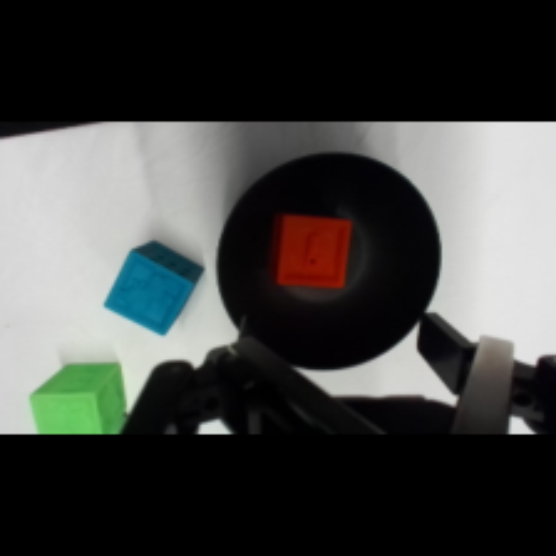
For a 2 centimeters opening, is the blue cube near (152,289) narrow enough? No.
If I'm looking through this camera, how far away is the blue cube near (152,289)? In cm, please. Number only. 24.5
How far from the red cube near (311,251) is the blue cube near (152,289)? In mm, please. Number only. 132
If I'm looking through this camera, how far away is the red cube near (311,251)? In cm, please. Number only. 23.1
